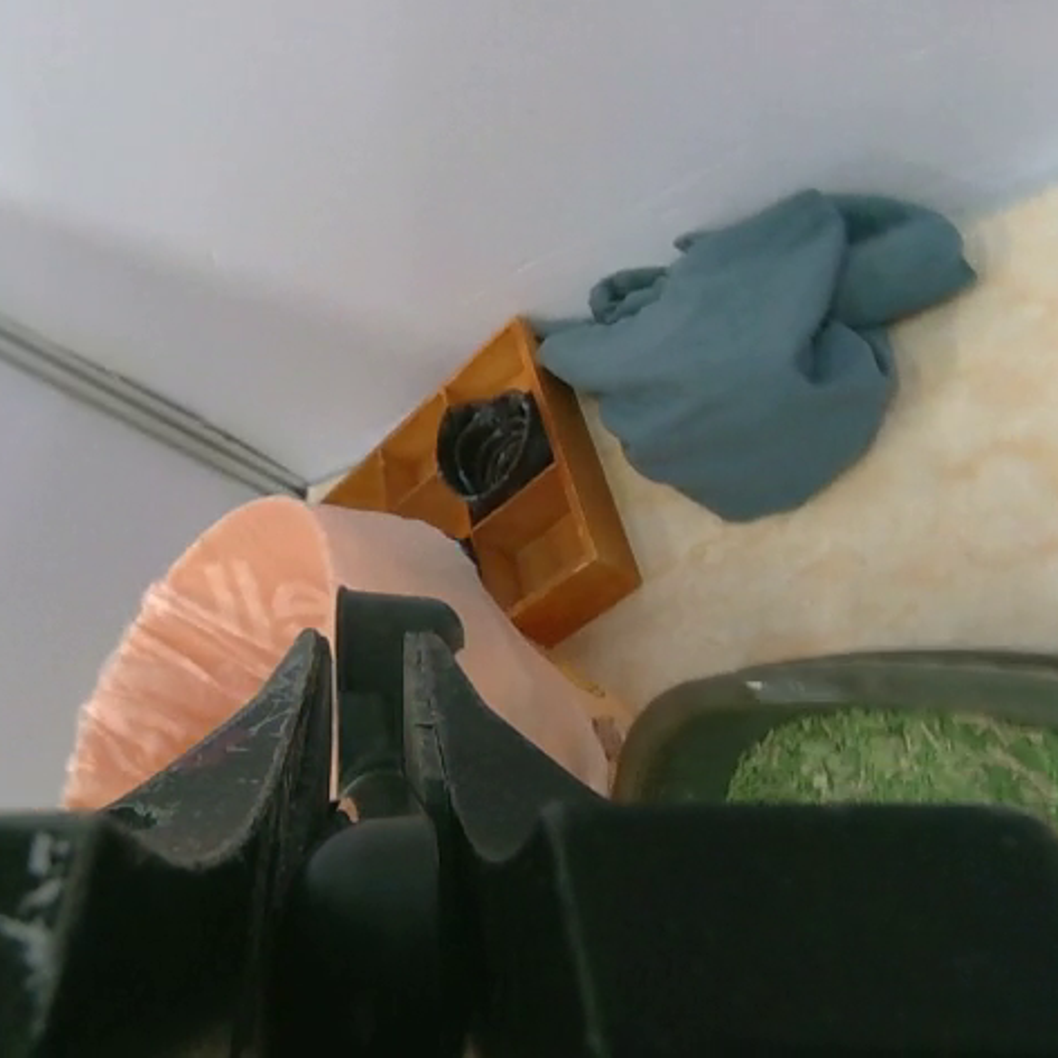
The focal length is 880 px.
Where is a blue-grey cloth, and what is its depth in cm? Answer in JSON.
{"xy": [738, 364], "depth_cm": 46.2}
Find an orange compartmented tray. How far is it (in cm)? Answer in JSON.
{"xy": [577, 586], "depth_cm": 54.5}
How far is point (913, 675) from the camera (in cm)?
29.4
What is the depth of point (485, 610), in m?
0.354
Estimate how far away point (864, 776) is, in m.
0.383
